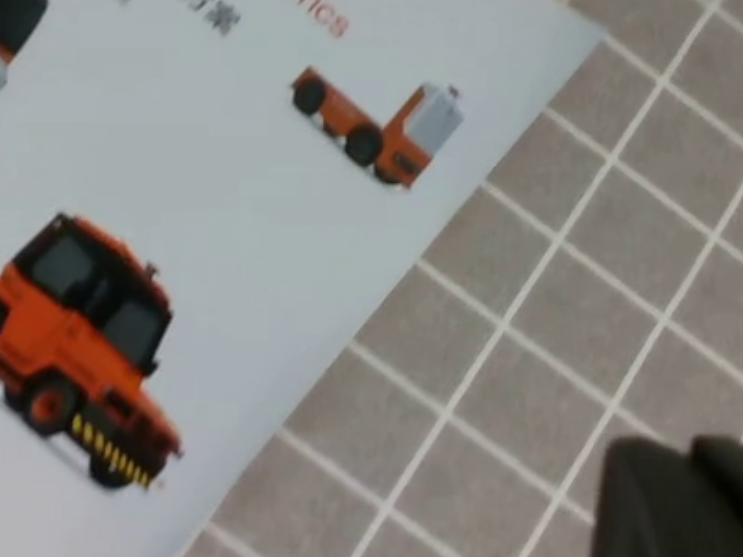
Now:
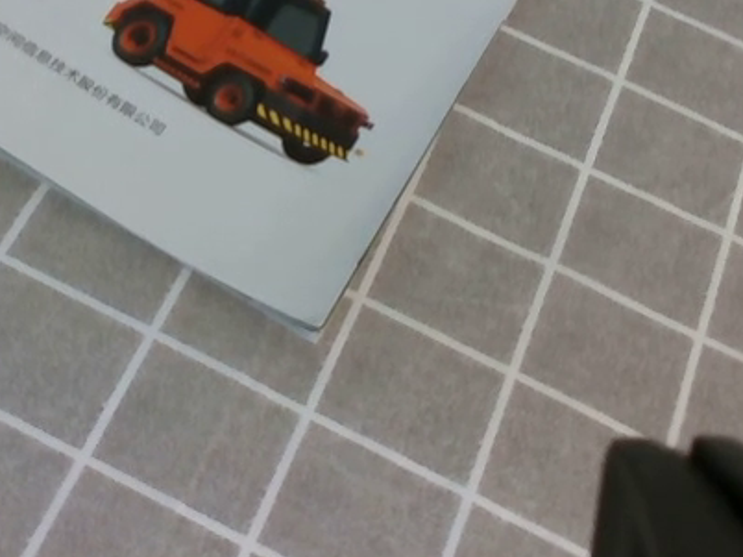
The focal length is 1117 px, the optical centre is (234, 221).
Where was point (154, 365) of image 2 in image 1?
out of view
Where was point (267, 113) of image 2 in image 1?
[82, 427]
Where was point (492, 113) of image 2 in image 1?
[312, 439]
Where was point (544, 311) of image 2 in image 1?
out of view
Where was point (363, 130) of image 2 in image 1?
[171, 458]
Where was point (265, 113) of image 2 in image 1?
[80, 427]
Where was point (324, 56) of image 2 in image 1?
[153, 367]
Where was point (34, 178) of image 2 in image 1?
out of view
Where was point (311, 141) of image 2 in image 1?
[118, 463]
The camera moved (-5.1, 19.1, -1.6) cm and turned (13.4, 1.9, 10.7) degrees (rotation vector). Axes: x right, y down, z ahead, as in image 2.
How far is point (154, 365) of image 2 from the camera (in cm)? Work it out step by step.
Match in image 1: out of view, so can't triangulate
Depth by eye ≈ 31.0 cm
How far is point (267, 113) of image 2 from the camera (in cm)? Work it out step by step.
Match in image 1: (82, 427)
Lens distortion: small
Corrected for the turn = (82, 427) rotated by (-13.4, -1.9, -10.7) degrees = (101, 746)
Shift in y = 746 − 113 = 633 px
Pixels from centre = 746 − 221 = 525 px
Depth = (focal length × move down − pixels from centre × move ahead) ÷ shift = (1117 × 19.1 − 525 × (-1.6)) ÷ 633 = (21334.7 − (-840)) ÷ 633 = 22174.7 ÷ 633 = 35.0 cm
